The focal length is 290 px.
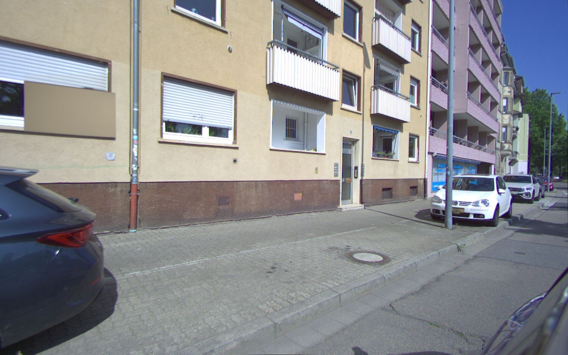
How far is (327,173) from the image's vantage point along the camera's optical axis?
10309 millimetres

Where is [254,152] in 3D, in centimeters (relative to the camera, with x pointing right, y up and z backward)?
(-71, 57, -804)

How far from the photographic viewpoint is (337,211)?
10.2 meters

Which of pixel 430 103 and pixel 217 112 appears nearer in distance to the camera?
pixel 217 112

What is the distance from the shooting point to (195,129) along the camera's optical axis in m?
7.12

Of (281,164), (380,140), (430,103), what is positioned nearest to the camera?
(281,164)

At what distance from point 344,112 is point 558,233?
7.01 m

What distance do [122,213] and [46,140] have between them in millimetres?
1767

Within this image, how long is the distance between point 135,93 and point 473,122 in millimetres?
27635

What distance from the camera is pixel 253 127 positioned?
26.3 ft

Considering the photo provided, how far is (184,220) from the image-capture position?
22.0ft

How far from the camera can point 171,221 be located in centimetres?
647

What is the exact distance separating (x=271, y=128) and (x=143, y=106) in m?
3.49

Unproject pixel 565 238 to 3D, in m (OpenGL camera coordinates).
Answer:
(7.13, -1.54, -7.34)

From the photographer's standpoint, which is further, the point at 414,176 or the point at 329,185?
the point at 414,176

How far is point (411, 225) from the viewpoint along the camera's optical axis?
27.0 ft

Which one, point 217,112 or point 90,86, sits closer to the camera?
point 90,86

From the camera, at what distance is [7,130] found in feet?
15.6

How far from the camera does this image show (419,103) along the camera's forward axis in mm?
15654

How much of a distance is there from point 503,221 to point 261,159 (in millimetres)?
7699

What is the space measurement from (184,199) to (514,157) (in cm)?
5214

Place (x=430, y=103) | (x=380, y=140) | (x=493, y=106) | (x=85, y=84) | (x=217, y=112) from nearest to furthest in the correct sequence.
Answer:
(x=85, y=84) < (x=217, y=112) < (x=380, y=140) < (x=430, y=103) < (x=493, y=106)

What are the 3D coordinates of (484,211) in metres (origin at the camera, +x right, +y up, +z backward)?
(5.67, -1.01, -8.14)
